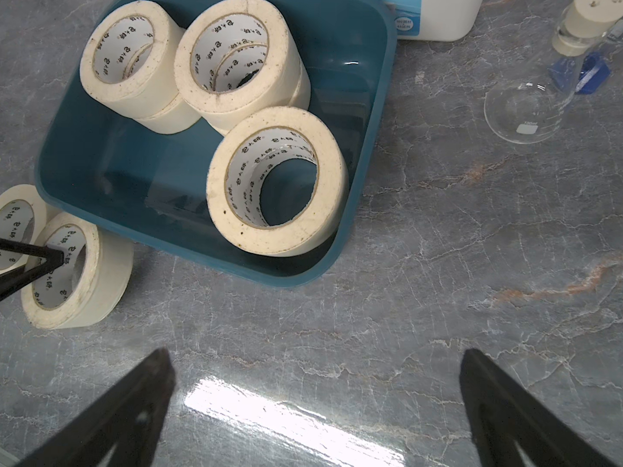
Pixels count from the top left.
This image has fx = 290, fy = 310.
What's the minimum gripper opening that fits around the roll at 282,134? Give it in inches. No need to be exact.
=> 5 inches.
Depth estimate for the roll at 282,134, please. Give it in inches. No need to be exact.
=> 10 inches.
